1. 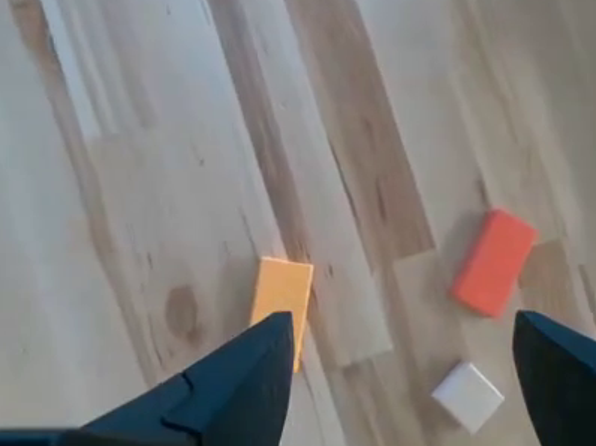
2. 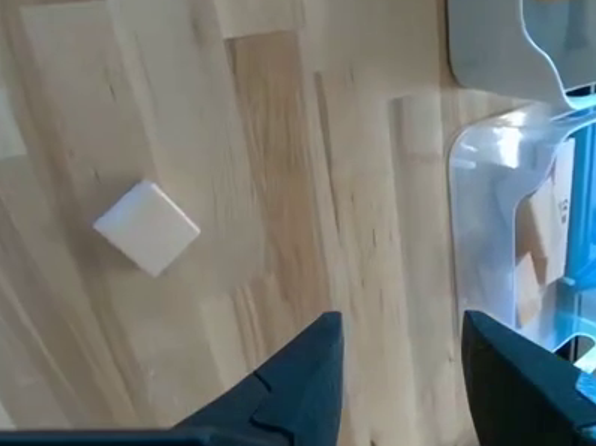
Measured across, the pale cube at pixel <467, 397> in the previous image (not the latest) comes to 0.03 meters.
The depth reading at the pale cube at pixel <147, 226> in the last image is 0.21 meters.
